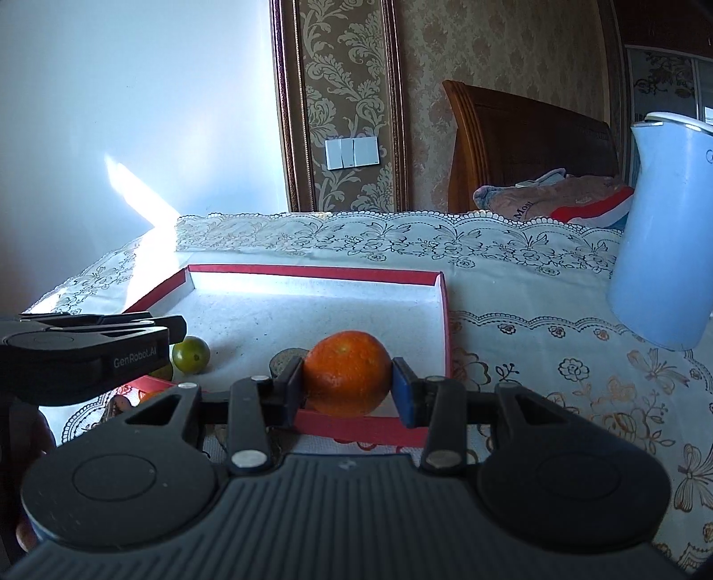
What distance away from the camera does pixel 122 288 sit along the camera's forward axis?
1.420 ft

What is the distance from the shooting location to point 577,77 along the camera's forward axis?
4.634 feet

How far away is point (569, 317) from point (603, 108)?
8.387 feet

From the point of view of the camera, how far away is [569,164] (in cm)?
140.0

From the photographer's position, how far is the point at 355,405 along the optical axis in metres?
0.12

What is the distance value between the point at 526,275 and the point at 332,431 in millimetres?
316

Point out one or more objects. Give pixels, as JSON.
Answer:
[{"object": "tall pale blue jug", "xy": [660, 232]}, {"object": "lace tablecloth", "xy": [535, 339]}]

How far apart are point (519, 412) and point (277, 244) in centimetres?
50.3

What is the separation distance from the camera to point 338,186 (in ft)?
3.19

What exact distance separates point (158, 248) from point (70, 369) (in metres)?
0.58

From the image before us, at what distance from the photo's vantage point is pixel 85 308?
38.3cm

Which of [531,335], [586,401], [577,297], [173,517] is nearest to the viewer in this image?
[173,517]

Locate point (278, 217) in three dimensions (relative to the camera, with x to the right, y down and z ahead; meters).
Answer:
(-0.142, -0.137, 0.673)

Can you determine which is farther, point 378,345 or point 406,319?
point 406,319

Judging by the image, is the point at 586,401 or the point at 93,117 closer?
the point at 586,401

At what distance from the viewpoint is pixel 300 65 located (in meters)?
0.77

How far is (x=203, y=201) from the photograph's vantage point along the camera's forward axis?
88.2 centimetres

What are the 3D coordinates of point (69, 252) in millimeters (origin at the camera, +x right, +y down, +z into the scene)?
(-829, -90, 733)
